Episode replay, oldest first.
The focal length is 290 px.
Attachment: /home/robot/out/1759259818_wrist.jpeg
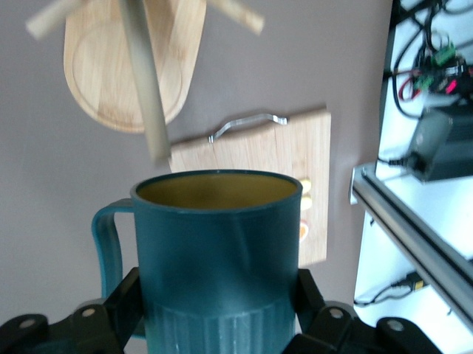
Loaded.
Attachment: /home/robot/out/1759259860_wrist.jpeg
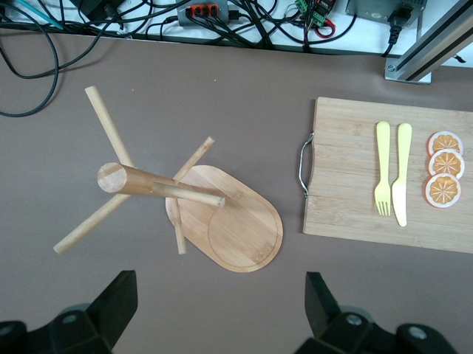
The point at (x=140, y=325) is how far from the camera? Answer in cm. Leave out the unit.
49.4

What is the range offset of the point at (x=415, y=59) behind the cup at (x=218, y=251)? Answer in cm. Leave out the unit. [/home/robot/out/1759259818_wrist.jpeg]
30.4

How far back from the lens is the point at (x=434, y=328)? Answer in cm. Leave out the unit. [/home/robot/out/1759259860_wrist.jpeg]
47.4

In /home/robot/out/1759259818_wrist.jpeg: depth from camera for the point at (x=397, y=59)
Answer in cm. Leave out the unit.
40.4

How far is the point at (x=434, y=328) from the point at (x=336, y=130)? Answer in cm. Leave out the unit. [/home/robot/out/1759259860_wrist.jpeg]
37.0

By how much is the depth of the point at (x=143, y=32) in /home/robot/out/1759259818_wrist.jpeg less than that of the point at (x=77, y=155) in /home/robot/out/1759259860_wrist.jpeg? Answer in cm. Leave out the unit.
22.8

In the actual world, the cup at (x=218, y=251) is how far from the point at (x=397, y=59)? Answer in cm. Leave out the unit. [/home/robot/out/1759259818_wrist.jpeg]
42.8

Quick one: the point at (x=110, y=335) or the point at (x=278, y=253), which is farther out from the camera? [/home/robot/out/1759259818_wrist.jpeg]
point at (x=278, y=253)

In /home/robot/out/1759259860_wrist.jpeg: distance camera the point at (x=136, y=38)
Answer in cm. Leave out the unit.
54.7

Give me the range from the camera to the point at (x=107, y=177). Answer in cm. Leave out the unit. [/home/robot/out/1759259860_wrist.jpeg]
22.4

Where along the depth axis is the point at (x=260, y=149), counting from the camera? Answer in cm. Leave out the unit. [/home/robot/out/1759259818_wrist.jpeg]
41.4

